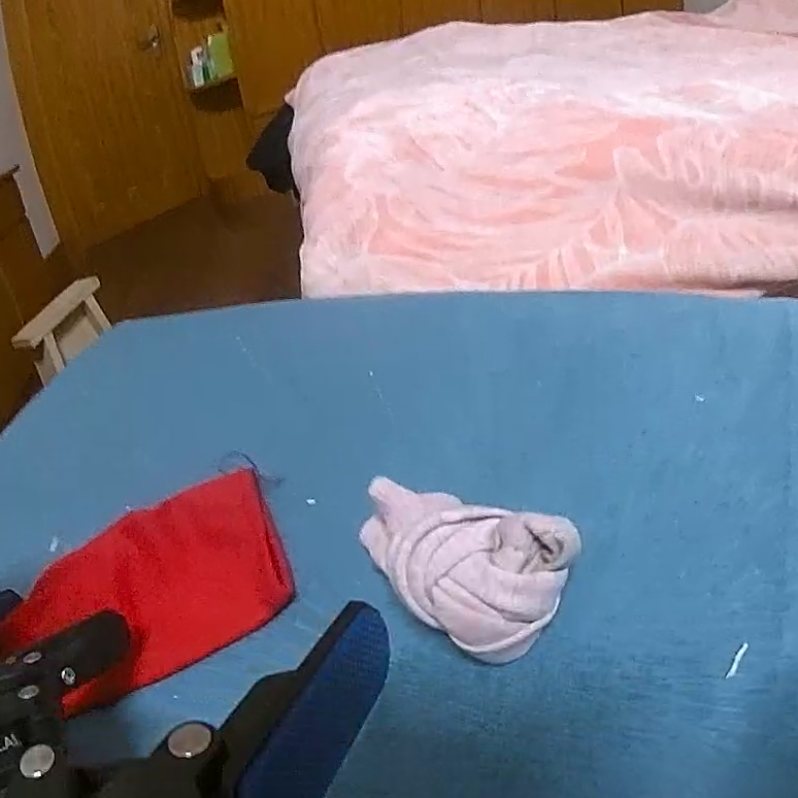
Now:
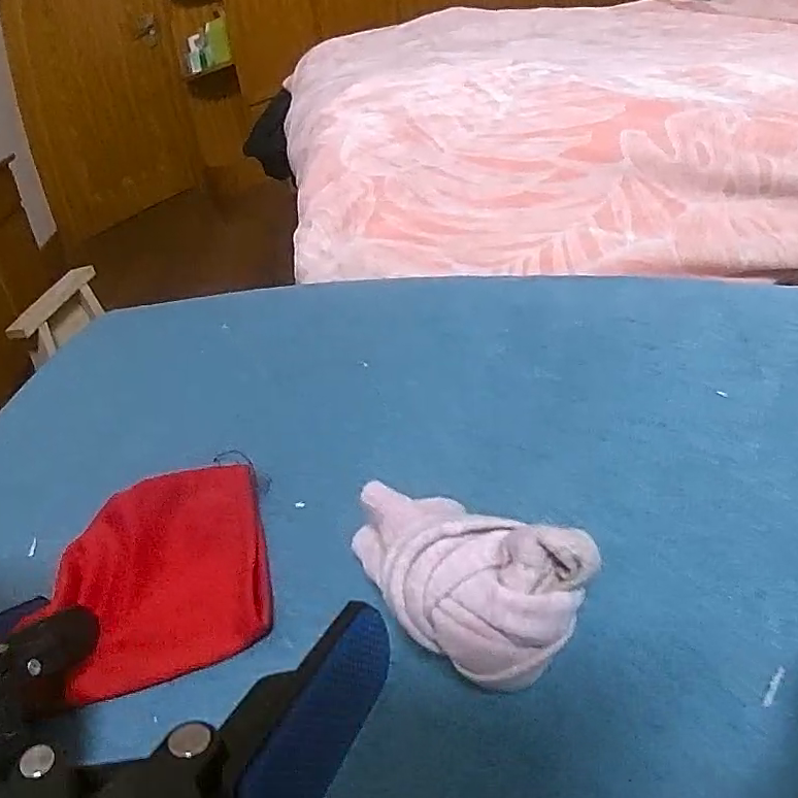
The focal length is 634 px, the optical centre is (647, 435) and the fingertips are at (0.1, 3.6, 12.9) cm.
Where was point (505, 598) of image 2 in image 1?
[497, 577]
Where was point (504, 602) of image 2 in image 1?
[496, 581]
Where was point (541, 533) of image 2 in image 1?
[528, 519]
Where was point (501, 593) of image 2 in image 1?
[492, 572]
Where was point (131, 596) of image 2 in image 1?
[143, 592]
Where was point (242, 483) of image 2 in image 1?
[250, 486]
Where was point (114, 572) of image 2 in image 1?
[126, 572]
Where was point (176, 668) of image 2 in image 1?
[191, 655]
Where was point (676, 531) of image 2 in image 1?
[655, 525]
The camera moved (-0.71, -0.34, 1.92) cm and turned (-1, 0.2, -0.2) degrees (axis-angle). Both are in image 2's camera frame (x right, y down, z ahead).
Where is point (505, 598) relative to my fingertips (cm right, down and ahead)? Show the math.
Match in image 1: (497, 577)
Lens distortion: small
Corrected for the turn = (497, 577) rotated by (1, -0.2, 0.2) degrees = (495, 565)
Shift in y = 565 − 598 = -33 px
Pixels from centre = 565 − 435 = 130 px
Depth = (focal length × move down − pixels from centre × move ahead) / shift = (634 × (-0.34) − 130 × 1.92) / (-33) = (-215.56 − 249.6) / (-33) = -465.16 / (-33) = 14.1 cm
Right of the camera ≈ -3.3 cm
Down from the camera ≈ 3.8 cm
Offset = (right, down, depth) − fingertips = (-3.3, 3.8, 14.1) − (0.1, 3.6, 12.9) = (-3.4, 0.2, 1.2) cm
Would the fingertips close on that exact spot? maybe
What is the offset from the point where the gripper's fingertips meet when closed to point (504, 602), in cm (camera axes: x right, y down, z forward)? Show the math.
Match in image 1: (496, 581)
Lens distortion: small
Corrected for the turn = (496, 581) rotated by (1, -0.2, 0.2) degrees = (494, 569)
Shift in y = 569 − 602 = -33 px
Pixels from centre = 569 − 435 = 134 px
Depth = (focal length × move down − pixels from centre × move ahead) / shift = (634 × (-0.34) − 134 × 1.92) / (-33) = (-215.56 − 257.28) / (-33) = -472.84 / (-33) = 14.3 cm
Right of the camera ≈ -3.4 cm
Down from the camera ≈ 3.9 cm
Offset = (right, down, depth) − fingertips = (-3.4, 3.9, 14.3) − (0.1, 3.6, 12.9) = (-3.5, 0.3, 1.4) cm
Would the fingertips close on that exact spot? maybe
